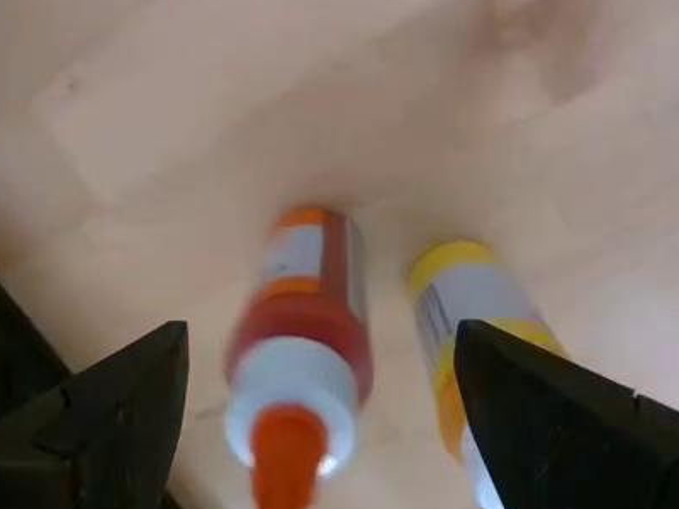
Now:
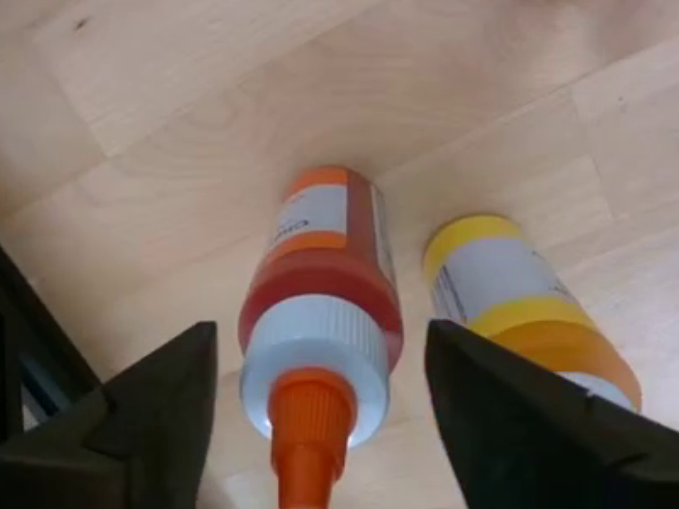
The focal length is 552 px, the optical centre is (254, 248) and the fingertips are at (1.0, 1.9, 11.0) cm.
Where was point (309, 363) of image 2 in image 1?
[286, 400]
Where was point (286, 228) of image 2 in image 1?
[266, 271]
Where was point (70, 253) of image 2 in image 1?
[74, 297]
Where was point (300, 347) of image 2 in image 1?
[278, 384]
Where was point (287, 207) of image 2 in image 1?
[270, 248]
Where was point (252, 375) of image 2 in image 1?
[236, 409]
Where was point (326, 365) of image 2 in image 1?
[301, 402]
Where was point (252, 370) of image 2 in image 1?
[236, 404]
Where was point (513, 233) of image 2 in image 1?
[487, 256]
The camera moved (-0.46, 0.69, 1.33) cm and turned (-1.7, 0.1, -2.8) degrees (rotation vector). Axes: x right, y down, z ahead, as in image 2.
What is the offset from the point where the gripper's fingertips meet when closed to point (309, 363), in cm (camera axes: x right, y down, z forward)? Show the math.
In image 1: (286, 400)
Lens distortion: small
Without the rotation = (286, 400) rotated by (1.7, -0.1, 2.8) degrees = (278, 384)
Disparity in x = 278 − 309 = -31 px
Pixels from centre = 278 − 254 = 24 px
Depth = (focal length × move right − pixels from centre × move ahead) / disparity = (552 × (-0.46) − 24 × 1.33) / (-31) = (-253.92 − 31.92) / (-31) = -285.84 / (-31) = 9.2 cm
Right of the camera = (x − centre x) × depth / focal length = (309 − 254) × 9.2 / 552 = 0.9 cm
Down from the camera = (y − centre y) × depth / focal length = (363 − 248) × 9.2 / 552 = 1.9 cm
Offset = (right, down, depth) − fingertips = (0.9, 1.9, 9.2) − (1.0, 1.9, 11.0) = (-0.1, 0.0, -1.8) cm
Between the fingers? yes
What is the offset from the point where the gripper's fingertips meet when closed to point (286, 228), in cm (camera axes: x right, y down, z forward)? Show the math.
In image 1: (266, 271)
Lens distortion: small
Without the rotation = (266, 271) rotated by (1.7, -0.1, 2.8) degrees = (264, 255)
Disparity in y = 255 − 228 = 27 px
Pixels from centre = 255 − 248 = 7 px
Depth = (focal length × move down − pixels from centre × move ahead) / disparity = (552 × 0.69 − 7 × 1.33) / 27 = (380.88 − 9.31) / 27 = 371.57 / 27 = 13.8 cm
Right of the camera = (x − centre x) × depth / focal length = (286 − 254) × 13.8 / 552 = 0.8 cm
Down from the camera = (y − centre y) × depth / focal length = (228 − 248) × 13.8 / 552 = -0.5 cm
Offset = (right, down, depth) − fingertips = (0.8, -0.5, 13.8) − (1.0, 1.9, 11.0) = (-0.2, -2.4, 2.8) cm
Between the fingers? no
